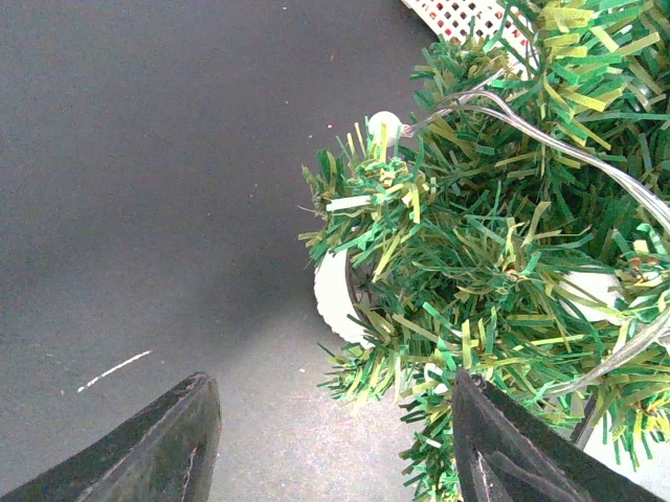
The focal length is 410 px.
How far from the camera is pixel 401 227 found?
111 millimetres

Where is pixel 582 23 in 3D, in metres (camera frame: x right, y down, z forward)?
(0.055, -0.051, 0.091)

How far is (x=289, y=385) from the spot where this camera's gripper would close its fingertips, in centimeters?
18.9

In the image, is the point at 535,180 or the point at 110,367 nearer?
the point at 535,180

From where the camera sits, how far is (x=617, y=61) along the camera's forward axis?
0.313 ft

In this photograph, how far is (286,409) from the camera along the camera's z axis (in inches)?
10.62

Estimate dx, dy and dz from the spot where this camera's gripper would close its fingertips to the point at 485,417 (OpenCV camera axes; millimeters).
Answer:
(26, -3, -21)

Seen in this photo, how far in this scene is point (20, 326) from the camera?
222mm

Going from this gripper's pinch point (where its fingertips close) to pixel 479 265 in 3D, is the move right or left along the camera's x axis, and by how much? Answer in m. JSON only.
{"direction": "right", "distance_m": 0.034}

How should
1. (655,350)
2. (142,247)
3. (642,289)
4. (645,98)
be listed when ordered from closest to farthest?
(642,289)
(655,350)
(645,98)
(142,247)

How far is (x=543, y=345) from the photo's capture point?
0.352ft

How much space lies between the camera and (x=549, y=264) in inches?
3.77

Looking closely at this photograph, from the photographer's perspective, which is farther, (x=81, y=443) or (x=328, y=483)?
(x=328, y=483)

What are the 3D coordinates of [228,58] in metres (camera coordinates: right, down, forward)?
(-0.081, -0.148, 0.310)

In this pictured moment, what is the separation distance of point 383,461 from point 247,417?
4.07 inches

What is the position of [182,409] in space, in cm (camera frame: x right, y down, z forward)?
(-2.8, 2.8, 7.4)

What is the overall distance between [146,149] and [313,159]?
119 millimetres

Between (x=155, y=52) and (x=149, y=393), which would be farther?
(x=155, y=52)

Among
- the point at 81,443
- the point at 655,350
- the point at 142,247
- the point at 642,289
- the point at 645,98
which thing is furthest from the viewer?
the point at 142,247

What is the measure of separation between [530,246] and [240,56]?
0.29 meters

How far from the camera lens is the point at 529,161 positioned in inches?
5.30

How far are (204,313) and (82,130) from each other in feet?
0.46

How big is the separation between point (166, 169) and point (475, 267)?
0.761 ft

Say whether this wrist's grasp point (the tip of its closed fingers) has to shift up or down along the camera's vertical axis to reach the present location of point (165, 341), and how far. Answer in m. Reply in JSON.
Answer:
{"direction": "down", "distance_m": 0.021}

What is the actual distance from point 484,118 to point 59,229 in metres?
0.24

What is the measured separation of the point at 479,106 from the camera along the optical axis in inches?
5.46

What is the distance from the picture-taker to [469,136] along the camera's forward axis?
147 mm
